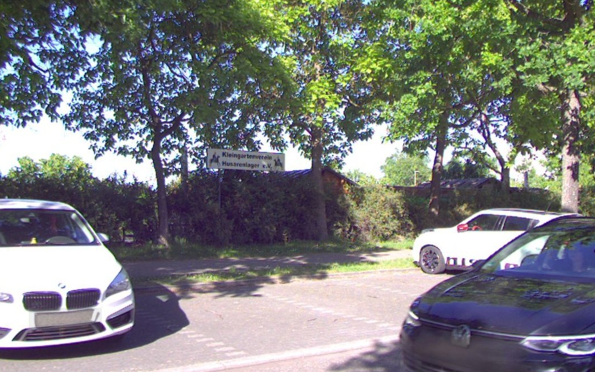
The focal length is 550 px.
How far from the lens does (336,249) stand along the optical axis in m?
17.1

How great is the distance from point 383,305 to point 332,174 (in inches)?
576

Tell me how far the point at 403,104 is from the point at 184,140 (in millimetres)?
8171

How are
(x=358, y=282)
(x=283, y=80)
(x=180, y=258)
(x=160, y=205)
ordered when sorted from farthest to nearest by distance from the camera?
(x=160, y=205)
(x=283, y=80)
(x=180, y=258)
(x=358, y=282)

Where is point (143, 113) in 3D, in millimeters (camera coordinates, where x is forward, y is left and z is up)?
(18394, 5233, 2350)

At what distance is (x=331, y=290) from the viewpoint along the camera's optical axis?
10.1 metres

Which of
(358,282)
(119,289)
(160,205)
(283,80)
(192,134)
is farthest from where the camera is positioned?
(192,134)

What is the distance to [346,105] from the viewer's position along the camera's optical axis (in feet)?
78.5

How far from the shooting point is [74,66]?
656 inches

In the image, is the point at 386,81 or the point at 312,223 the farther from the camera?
the point at 312,223

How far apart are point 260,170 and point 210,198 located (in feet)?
7.09

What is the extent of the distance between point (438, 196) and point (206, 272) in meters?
16.7

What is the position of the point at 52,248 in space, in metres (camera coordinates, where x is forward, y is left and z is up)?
(5.73, 2.67, -0.65)

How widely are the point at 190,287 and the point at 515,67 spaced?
28.1ft

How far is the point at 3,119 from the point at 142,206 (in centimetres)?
489

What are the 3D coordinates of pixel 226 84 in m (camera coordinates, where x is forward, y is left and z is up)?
(20.84, 2.74, 3.68)

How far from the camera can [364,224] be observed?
22.1 m

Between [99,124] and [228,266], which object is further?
[99,124]

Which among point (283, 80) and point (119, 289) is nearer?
point (119, 289)

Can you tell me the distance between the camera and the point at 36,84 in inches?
645

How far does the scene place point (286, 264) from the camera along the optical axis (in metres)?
12.8

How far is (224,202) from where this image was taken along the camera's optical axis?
17117 mm

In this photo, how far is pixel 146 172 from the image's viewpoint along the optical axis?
1531 centimetres
